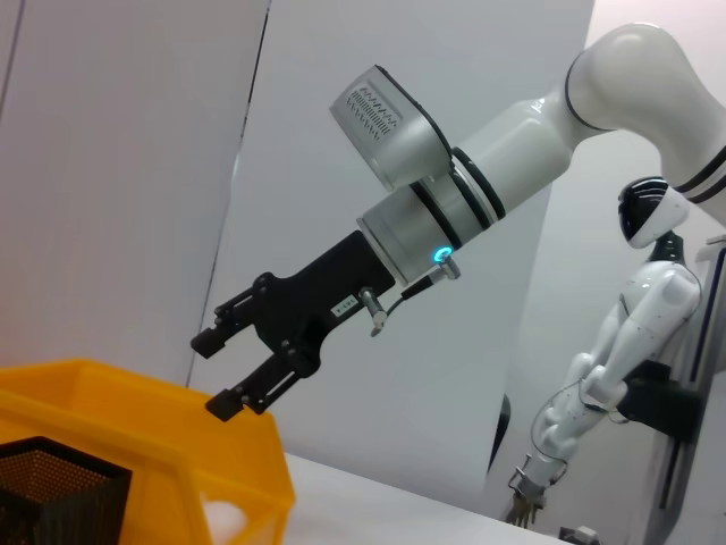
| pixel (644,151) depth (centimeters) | 247.2 |
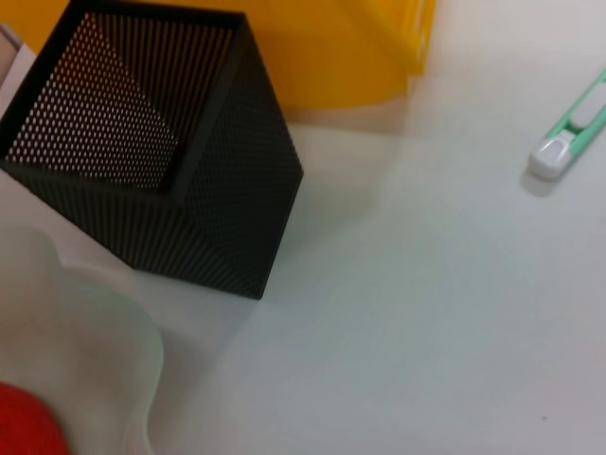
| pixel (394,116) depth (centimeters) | 29.8 |
